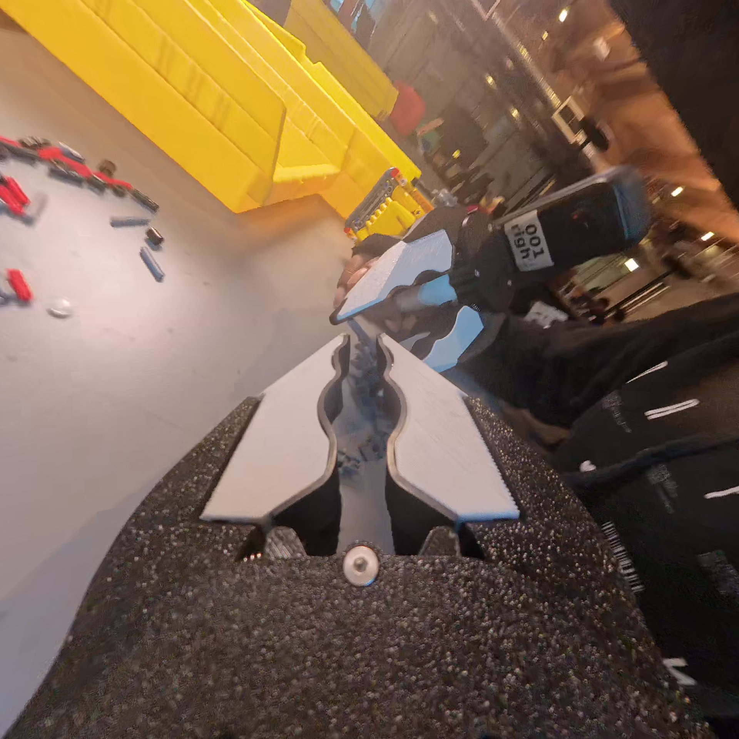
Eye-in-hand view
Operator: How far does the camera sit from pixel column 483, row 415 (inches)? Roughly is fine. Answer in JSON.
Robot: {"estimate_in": 4}
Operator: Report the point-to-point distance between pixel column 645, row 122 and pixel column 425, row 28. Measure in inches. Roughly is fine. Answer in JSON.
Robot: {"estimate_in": 122}
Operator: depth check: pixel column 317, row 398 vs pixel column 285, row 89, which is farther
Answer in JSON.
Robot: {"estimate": "pixel column 285, row 89"}
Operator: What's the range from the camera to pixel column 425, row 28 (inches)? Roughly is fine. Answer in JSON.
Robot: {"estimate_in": 158}
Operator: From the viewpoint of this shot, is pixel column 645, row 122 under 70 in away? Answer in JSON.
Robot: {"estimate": false}
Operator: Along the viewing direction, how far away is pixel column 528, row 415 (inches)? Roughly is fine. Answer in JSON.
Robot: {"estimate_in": 18}
